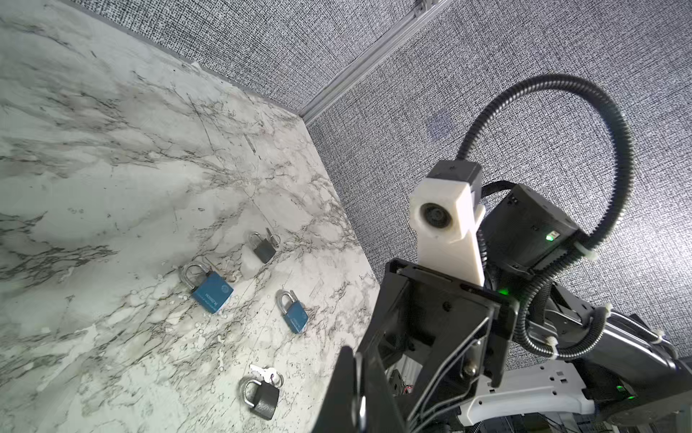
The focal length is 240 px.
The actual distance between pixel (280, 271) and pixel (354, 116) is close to 55.5 cm.
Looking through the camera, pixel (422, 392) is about 12.4 cm away.
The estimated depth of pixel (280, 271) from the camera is 42.0 cm.
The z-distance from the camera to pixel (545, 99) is 60.0 cm.
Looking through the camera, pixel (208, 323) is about 28.8 cm away.
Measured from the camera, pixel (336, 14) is 57.4 cm away.
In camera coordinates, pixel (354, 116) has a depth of 78.3 cm.
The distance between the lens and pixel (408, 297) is 18.8 cm.
